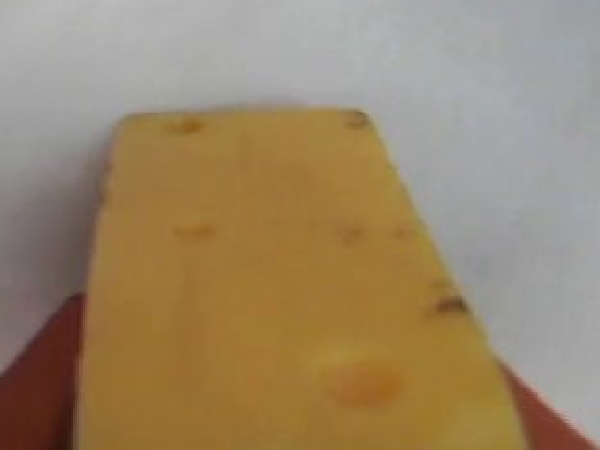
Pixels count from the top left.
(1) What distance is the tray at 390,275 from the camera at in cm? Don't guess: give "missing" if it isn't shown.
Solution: missing
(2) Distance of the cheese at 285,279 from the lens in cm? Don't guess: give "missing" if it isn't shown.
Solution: 8.5
